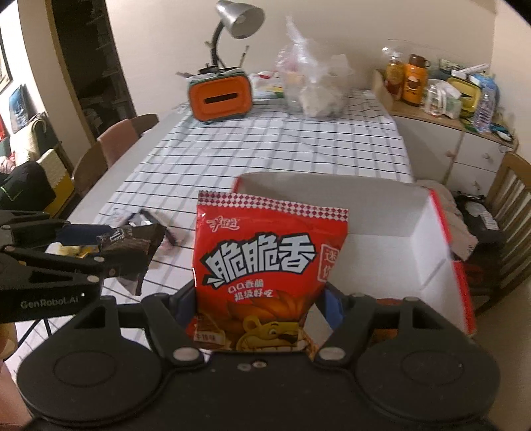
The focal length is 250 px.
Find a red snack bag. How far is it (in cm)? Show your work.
Location: (264, 256)
Edge pixels: (193, 268), (326, 278)
Span in pixels = √((326 - 193)² + (278 - 268)²) = 133 px
Actual span ≈ 6.9 cm
Depth = focal length × actual span / span in pixels = 250 × 6.9 / 133 = 13.0 cm
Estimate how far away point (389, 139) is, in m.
0.569
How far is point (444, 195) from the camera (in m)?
0.729
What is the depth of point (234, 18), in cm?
55.9
